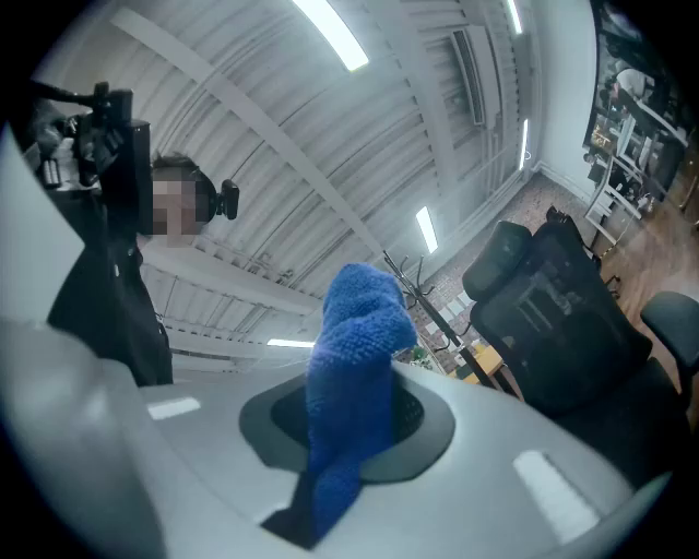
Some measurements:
sensor-to-blue cloth distance	0.06 meters
camera depth of the surface at <399, 159>	1.75 meters
sensor-to-surface at <211, 212> distance	0.30 meters
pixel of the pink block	Not in frame
